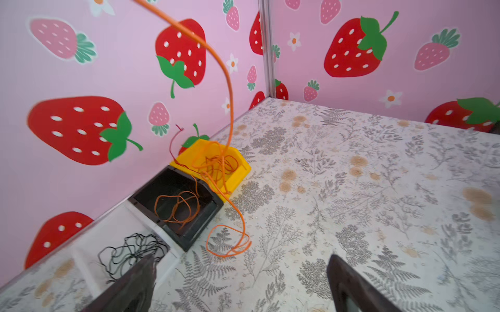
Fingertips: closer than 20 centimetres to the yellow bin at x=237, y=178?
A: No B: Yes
A
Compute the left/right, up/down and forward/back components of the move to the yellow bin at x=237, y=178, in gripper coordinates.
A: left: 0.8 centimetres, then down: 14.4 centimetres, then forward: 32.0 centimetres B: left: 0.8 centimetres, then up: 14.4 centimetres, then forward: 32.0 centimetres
A
